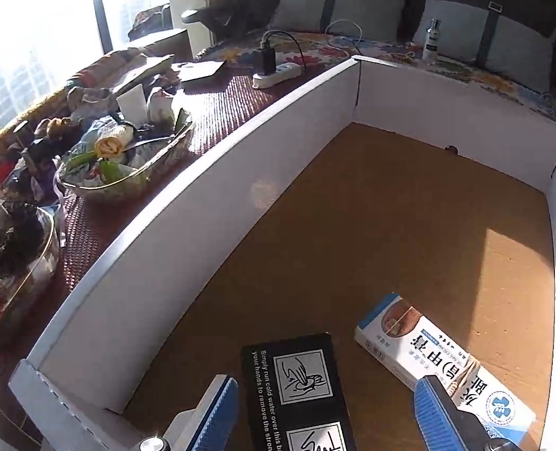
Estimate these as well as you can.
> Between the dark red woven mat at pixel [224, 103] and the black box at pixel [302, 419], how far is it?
67.4 cm
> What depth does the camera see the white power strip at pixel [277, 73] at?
74.2 cm
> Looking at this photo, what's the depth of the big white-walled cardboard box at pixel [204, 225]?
23.7 cm
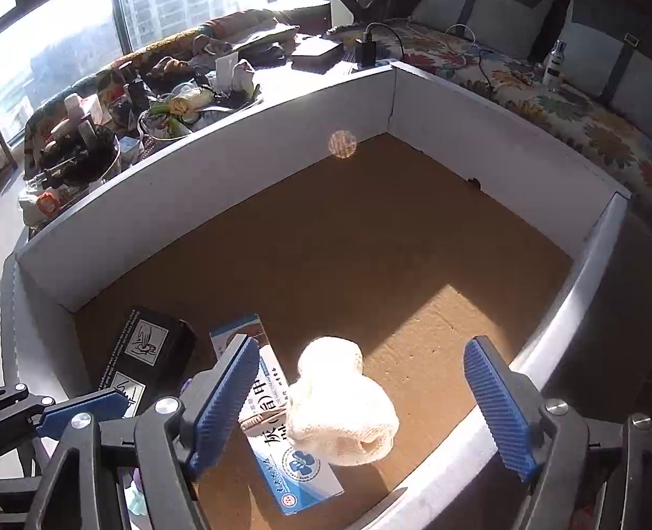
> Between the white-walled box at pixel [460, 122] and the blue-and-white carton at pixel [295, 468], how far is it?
35.2 cm
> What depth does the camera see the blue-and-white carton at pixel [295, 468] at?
17.4 cm
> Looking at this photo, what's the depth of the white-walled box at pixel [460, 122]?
31.0 cm
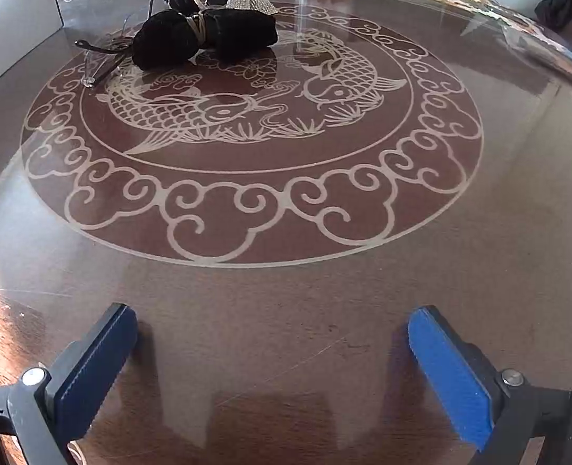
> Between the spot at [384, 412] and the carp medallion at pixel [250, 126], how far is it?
15.4 cm
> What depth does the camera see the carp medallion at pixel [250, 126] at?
17.3 cm
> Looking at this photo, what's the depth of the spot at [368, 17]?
29.2 cm
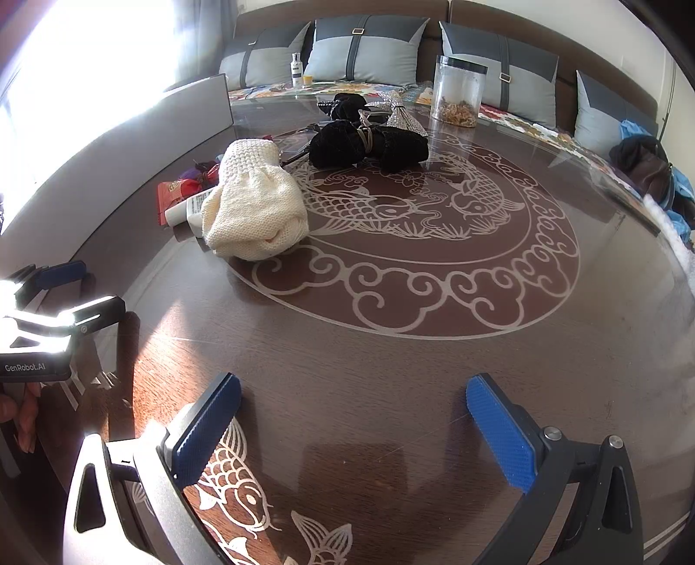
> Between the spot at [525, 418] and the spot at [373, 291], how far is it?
9.8 cm
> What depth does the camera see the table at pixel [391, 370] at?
11.8 cm
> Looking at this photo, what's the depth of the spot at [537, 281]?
14.9 cm
